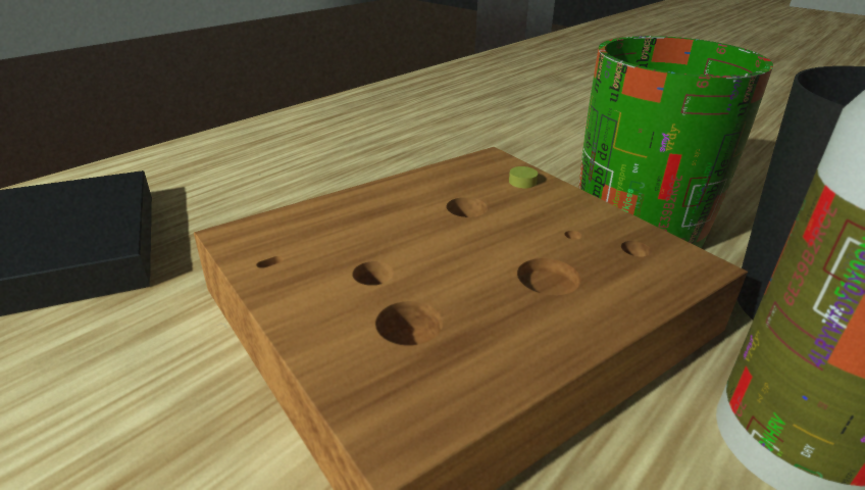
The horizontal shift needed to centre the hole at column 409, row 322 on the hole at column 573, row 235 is 11.1 cm.
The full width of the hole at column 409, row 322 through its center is 2.8 cm.
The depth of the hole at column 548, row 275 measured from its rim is 0.8 cm.
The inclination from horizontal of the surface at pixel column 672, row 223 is 85 degrees.
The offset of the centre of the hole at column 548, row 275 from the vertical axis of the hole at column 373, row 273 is 8.3 cm.
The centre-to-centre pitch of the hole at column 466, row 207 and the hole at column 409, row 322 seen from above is 10.5 cm.
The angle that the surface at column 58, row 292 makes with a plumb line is 0 degrees.
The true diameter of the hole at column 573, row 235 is 0.9 cm.
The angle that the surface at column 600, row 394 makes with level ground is 90 degrees.
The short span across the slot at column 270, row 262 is 0.6 cm.
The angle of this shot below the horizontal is 33 degrees.
